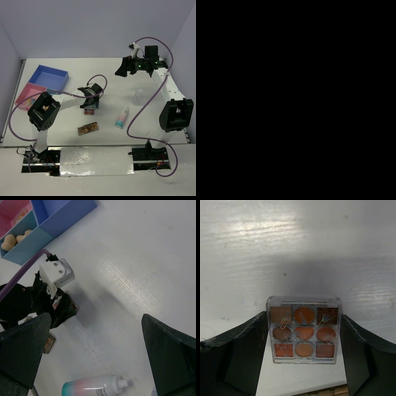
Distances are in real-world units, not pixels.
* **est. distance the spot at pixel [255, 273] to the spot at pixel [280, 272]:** 2.2 centimeters
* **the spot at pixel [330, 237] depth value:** 12.2 centimeters
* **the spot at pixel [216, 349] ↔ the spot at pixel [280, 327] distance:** 7.2 centimeters
